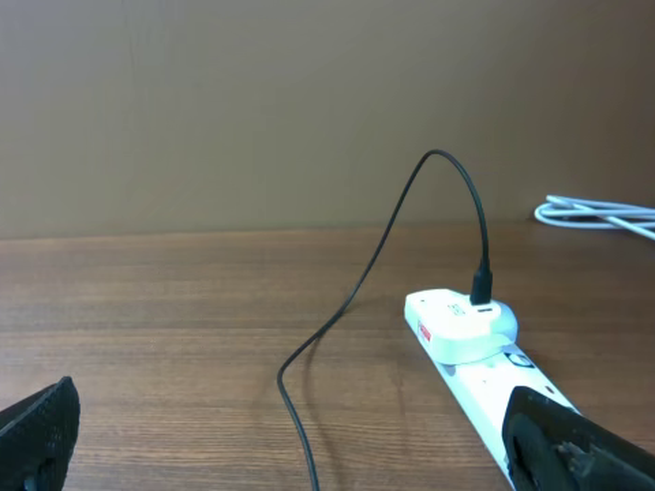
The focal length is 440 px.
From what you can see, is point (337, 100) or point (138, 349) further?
point (337, 100)

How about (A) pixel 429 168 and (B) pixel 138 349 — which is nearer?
(B) pixel 138 349

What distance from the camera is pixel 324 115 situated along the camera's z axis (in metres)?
0.56

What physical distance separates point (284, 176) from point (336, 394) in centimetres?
33.5

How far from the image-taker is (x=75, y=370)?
36.8 centimetres

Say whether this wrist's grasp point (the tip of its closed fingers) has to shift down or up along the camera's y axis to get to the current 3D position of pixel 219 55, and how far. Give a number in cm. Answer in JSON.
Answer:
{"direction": "up", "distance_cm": 26.5}

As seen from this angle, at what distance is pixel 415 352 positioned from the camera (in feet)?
1.27

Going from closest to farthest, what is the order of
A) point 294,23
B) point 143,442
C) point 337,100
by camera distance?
1. point 143,442
2. point 294,23
3. point 337,100

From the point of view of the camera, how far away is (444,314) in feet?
1.11

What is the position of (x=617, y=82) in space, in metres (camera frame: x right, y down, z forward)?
(0.348, -0.197, 0.558)

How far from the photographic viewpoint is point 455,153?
591mm

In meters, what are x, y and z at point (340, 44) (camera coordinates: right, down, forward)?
(0.015, -0.238, 0.524)

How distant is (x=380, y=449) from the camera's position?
0.30 metres

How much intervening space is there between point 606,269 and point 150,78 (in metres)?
0.57

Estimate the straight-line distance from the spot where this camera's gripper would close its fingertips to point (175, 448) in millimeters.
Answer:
249

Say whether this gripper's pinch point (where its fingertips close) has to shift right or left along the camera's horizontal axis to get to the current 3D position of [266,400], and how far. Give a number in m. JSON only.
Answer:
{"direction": "left", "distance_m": 0.039}

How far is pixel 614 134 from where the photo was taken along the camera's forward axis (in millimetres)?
587

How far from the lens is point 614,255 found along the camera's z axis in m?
0.53

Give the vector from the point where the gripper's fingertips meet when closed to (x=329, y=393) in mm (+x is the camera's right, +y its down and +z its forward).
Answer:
(9, 80, 250)

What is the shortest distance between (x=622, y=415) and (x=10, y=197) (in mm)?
737

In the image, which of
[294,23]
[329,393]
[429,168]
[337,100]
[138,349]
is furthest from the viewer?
[429,168]

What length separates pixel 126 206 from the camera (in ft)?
2.00

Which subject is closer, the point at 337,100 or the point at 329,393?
the point at 329,393

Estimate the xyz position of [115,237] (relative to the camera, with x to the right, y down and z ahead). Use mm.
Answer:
(-305, -11, 612)

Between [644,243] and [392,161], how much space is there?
1.037ft

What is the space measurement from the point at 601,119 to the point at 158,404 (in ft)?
1.97

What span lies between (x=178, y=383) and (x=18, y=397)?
0.430ft
